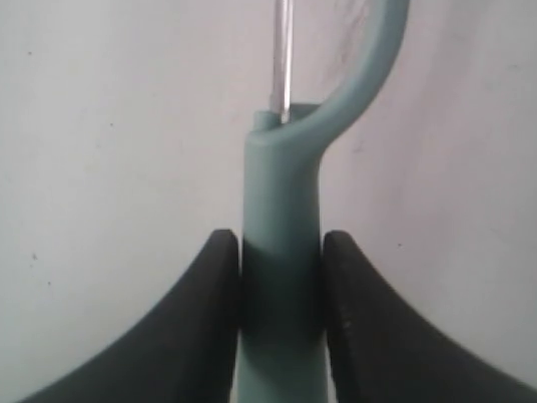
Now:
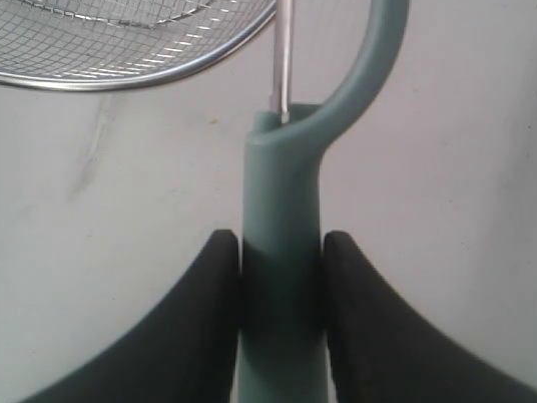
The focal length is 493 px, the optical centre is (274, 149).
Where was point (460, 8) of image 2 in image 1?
out of view
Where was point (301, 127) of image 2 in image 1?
moved
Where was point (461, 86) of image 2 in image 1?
out of view
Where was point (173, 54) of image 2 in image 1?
out of view
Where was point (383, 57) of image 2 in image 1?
moved
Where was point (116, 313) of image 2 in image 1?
[414, 254]
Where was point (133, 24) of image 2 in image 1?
out of view
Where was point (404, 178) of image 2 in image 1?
out of view
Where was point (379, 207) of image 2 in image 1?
out of view
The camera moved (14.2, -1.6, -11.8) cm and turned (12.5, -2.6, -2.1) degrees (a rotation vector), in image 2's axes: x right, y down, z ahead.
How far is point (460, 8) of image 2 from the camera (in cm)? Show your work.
In image 1: out of view, so can't triangulate
Estimated depth ≈ 25.8 cm
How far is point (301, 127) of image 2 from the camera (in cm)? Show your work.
In image 1: it moved, so can't triangulate
Estimated depth ≈ 10.6 cm
